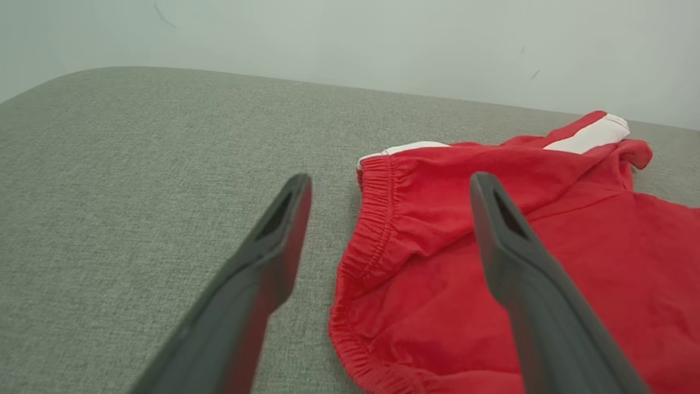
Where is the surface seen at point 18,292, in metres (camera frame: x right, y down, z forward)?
(-0.154, 0.044, 0.197)

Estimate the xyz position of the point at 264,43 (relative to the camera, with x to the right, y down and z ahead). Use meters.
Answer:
(-0.122, -0.216, 0.550)

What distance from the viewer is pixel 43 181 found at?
25.6 cm

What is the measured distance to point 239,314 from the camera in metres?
0.07

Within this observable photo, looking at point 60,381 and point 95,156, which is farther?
point 95,156

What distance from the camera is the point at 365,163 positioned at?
219 mm

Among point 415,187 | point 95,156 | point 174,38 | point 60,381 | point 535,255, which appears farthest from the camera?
point 174,38

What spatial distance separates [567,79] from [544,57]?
0.05 m

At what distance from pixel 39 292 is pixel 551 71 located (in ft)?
2.03

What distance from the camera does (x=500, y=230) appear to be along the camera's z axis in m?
0.08

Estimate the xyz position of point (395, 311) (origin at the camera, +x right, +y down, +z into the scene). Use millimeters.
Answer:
(21, 52, 189)

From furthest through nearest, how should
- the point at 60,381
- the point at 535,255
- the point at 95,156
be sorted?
the point at 95,156, the point at 60,381, the point at 535,255

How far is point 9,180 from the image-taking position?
25.6 cm

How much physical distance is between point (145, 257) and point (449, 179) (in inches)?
6.52

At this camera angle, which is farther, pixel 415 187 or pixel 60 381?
pixel 415 187

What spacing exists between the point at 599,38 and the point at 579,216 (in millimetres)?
432

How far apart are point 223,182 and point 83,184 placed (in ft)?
0.27

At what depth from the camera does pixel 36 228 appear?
22.5 centimetres

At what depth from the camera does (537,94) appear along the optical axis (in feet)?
1.90

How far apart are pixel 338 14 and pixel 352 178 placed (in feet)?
1.13

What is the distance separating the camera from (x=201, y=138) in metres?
0.30

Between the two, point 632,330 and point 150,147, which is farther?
point 150,147

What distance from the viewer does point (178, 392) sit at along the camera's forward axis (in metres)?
0.06
